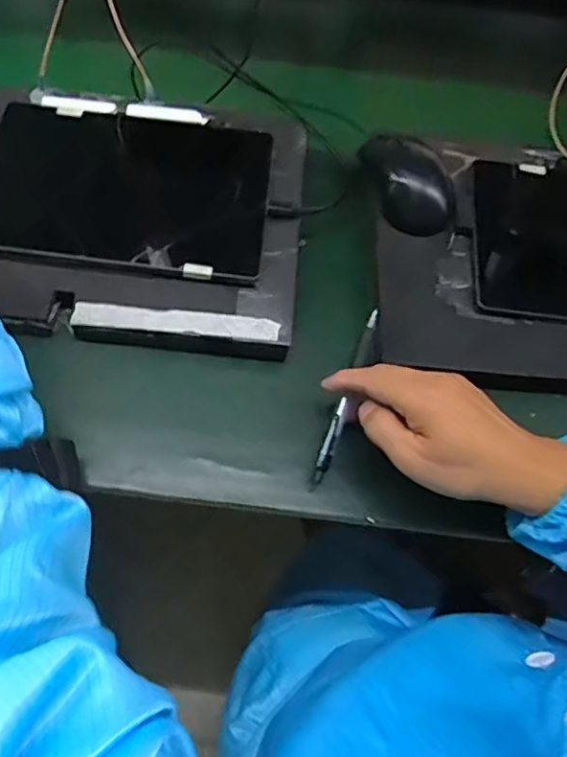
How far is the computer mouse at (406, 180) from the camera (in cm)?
53.1
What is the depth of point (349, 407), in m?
0.446
